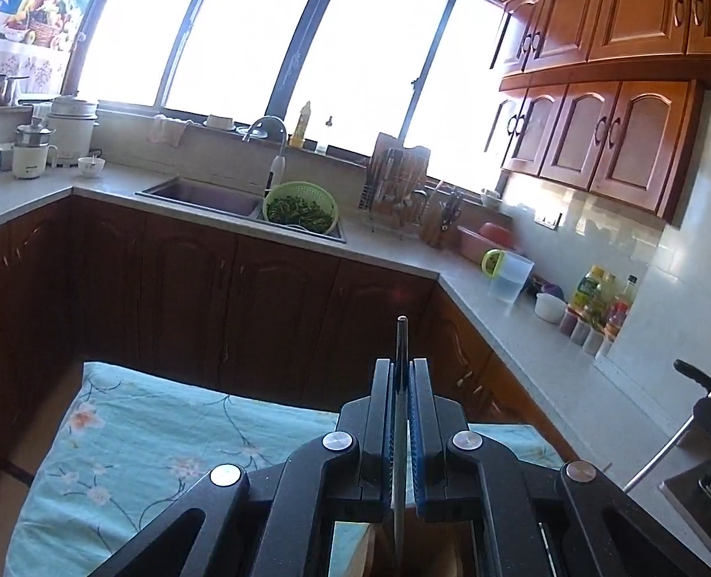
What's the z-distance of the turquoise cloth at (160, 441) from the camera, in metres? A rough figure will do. It's about 0.38 m away.
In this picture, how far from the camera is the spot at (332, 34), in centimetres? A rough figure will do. The spot at (332, 34) sits about 148 cm away.
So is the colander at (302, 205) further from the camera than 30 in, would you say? Yes
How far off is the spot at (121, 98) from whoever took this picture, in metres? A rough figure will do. Around 1.43 m.
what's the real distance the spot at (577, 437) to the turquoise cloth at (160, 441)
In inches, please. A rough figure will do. Roughly 26 in.
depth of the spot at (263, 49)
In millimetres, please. Approximately 1471 mm.
